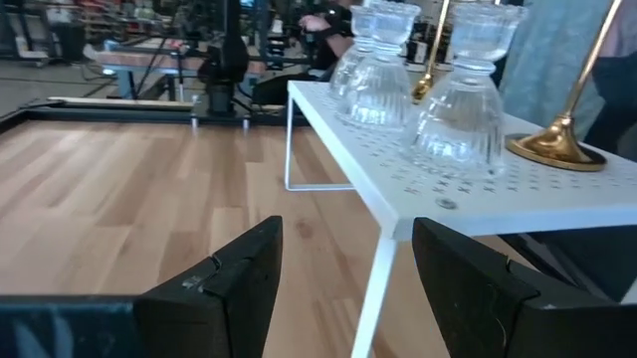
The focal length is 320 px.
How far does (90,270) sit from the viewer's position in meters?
0.301

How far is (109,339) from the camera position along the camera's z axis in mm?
36

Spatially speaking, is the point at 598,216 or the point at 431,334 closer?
the point at 598,216

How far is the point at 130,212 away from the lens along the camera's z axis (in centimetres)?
39.2

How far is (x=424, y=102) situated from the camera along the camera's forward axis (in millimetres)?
212

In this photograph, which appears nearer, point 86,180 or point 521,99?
point 86,180

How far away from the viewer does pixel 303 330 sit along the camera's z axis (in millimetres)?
267

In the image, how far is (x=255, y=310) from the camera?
77mm

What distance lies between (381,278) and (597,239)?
0.366m

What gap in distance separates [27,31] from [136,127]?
4.139m

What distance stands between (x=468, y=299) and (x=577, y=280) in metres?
0.383

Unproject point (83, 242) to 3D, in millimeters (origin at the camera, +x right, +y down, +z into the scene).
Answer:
(-249, 64, 335)

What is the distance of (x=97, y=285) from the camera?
0.286 metres

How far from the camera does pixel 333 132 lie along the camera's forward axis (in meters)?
0.239

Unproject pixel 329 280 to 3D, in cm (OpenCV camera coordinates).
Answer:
(0.9, 9.9, 32.1)

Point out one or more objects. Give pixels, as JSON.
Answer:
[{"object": "glass holders", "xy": [463, 109]}]

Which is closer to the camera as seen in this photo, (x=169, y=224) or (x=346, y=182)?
(x=169, y=224)

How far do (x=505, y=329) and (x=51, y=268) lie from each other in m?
0.377
